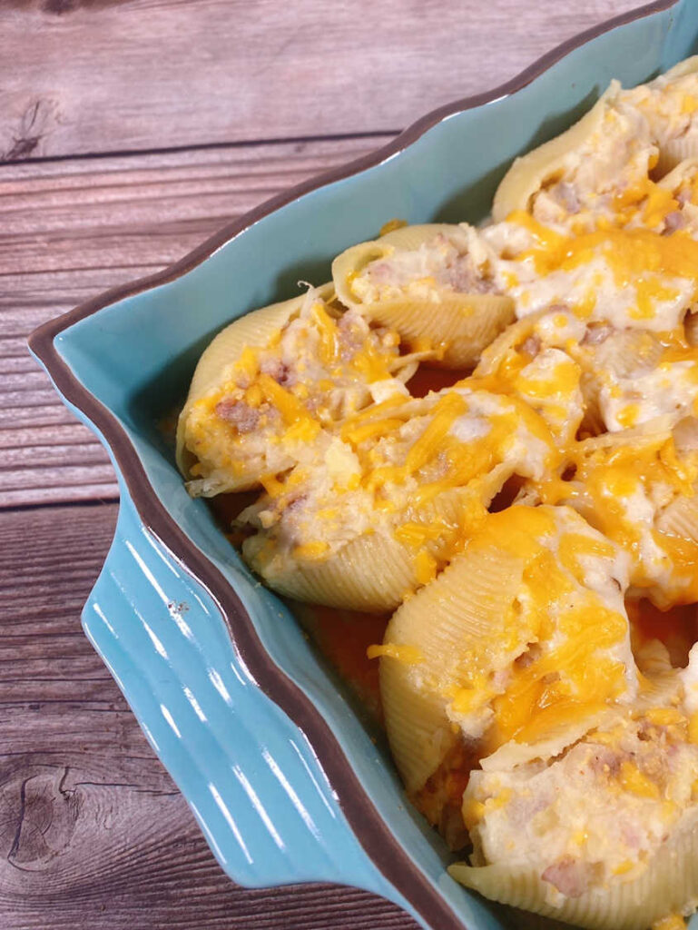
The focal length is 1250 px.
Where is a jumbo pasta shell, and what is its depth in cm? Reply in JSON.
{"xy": [367, 558], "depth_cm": 25.9}
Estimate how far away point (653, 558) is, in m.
0.261
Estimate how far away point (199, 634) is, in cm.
24.9
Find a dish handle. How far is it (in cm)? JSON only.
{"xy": [217, 725], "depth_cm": 24.9}
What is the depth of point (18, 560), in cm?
31.3
